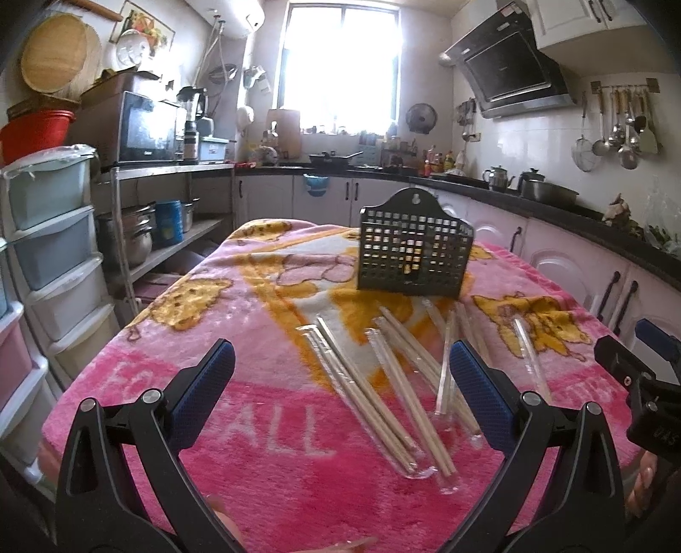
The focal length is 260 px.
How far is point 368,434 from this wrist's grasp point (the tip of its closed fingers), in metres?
0.105

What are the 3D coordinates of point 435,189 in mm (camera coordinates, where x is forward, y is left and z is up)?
(1368, -538, 463)

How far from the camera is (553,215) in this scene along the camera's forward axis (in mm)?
511

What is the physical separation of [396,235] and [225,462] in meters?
0.347

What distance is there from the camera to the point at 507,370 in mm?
238

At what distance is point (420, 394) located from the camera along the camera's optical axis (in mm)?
218

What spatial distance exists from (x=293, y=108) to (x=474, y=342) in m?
2.474

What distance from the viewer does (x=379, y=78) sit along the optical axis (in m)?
1.985

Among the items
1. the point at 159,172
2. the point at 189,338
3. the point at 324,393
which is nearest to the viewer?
the point at 324,393

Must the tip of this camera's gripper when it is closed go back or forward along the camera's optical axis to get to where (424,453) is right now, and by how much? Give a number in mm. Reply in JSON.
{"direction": "forward", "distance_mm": 25}

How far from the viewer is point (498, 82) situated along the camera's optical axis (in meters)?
1.088

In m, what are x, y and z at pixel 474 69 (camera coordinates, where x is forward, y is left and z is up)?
(1.186, -0.897, 1.352)

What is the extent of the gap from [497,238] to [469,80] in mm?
1401

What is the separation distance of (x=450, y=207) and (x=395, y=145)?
1.190m

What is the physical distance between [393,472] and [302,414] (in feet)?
0.287

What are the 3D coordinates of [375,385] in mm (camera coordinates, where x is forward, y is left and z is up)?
(229, -33, -107)

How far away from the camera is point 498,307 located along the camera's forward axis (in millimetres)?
369

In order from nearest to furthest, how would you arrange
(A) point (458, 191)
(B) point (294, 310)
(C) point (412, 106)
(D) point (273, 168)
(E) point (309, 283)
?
(B) point (294, 310), (E) point (309, 283), (A) point (458, 191), (D) point (273, 168), (C) point (412, 106)

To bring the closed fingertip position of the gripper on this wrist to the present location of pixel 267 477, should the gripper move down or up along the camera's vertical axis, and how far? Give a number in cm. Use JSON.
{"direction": "down", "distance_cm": 10.6}

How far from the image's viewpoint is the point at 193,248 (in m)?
1.323

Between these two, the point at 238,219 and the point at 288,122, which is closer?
the point at 238,219

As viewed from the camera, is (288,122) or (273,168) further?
(288,122)

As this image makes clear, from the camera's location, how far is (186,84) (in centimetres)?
126.1

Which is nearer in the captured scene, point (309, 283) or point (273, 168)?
point (309, 283)

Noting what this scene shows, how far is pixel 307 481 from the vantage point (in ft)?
0.442

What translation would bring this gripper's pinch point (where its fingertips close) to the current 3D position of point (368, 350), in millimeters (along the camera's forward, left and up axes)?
(145, -32, -51)

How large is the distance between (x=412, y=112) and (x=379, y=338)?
236.5 centimetres
